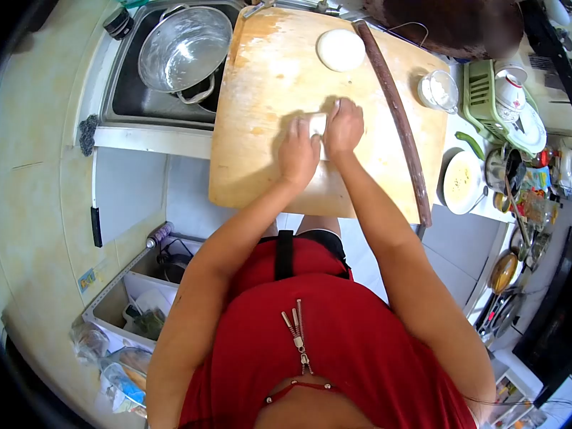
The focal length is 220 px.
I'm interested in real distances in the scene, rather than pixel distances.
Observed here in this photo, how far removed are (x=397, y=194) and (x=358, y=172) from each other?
222 millimetres

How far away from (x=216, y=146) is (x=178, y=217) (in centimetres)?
99.3

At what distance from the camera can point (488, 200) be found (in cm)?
58.4

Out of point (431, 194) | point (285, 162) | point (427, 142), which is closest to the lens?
point (285, 162)

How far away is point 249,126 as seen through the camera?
456mm

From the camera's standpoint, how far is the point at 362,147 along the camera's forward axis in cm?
48.8

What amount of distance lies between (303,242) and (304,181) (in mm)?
129

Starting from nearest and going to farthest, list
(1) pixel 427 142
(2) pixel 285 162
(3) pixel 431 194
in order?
(2) pixel 285 162 → (1) pixel 427 142 → (3) pixel 431 194

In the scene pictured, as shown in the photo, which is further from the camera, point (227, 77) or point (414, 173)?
point (414, 173)

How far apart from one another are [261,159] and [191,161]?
0.887 m

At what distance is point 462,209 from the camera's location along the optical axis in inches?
22.44

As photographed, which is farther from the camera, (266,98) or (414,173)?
(414,173)

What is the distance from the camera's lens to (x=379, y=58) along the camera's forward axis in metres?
0.385

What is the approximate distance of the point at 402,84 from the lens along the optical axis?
16.95 inches

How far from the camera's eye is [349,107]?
38.5cm

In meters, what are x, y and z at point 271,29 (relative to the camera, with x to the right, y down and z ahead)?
(-0.047, -0.427, 0.376)

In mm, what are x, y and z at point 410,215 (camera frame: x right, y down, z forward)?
(349, 7, 550)

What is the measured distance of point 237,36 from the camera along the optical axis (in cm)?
38.0

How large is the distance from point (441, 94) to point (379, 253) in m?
0.467

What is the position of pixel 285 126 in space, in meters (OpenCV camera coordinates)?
(-0.004, -0.195, 0.463)

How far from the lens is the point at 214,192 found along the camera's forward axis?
502 millimetres

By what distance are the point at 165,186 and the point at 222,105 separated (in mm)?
951
